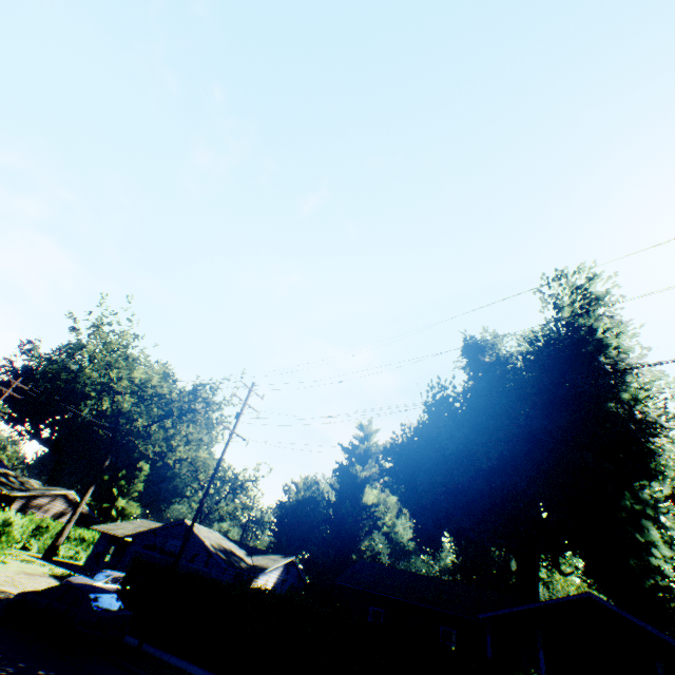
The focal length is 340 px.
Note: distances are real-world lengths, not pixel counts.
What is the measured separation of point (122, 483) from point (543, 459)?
2687 inches

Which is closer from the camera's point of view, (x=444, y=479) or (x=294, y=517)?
(x=444, y=479)

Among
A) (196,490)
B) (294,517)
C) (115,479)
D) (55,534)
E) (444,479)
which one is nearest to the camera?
(444,479)

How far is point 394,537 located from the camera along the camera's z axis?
6662 centimetres

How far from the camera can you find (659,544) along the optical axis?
18.5 metres

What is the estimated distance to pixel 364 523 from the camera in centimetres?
4116

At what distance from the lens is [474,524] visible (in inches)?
1039

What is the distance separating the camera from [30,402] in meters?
62.8

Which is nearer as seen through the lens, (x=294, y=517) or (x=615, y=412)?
(x=615, y=412)

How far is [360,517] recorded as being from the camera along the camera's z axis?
4166cm

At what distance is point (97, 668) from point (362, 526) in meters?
34.7

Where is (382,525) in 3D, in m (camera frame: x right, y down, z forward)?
(8.75, 36.75, 65.88)

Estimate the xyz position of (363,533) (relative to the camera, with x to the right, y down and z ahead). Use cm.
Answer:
(312, 2366, 4081)

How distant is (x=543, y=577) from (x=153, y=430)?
3078 inches

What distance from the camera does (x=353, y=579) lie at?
26.2 meters

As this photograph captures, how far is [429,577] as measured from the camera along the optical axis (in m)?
28.7

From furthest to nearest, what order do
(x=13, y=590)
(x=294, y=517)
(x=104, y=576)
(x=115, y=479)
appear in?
(x=115, y=479), (x=294, y=517), (x=104, y=576), (x=13, y=590)

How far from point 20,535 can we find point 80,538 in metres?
22.4

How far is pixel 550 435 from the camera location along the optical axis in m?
23.4

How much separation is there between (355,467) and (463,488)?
16477 mm

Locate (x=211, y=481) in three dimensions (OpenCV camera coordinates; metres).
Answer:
(-6.06, 6.92, 16.22)

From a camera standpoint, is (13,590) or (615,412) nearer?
(13,590)

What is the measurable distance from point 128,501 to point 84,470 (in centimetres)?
1457
